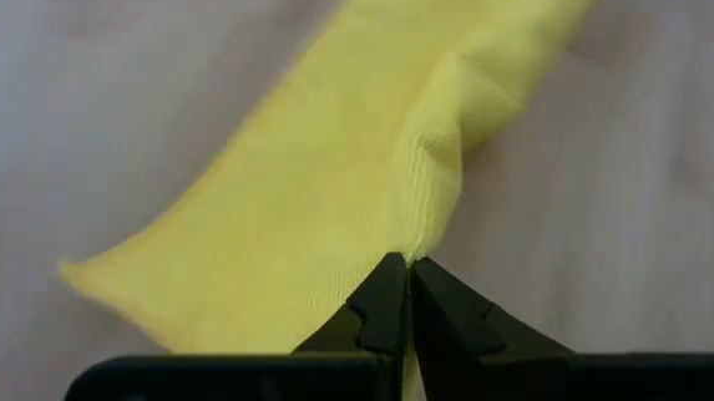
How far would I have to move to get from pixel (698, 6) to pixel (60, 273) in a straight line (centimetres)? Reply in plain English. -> Roughly 42.0 cm.
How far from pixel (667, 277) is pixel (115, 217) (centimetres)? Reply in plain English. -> roughly 27.8 cm
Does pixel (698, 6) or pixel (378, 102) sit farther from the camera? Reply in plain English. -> The farther one is pixel (698, 6).
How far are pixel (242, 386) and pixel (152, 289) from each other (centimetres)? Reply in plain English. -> Looks like 15.9 cm.
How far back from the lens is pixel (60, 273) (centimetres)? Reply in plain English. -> Maybe 17.4 cm.
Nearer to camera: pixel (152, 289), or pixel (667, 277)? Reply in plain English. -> Pixel (152, 289) is closer.
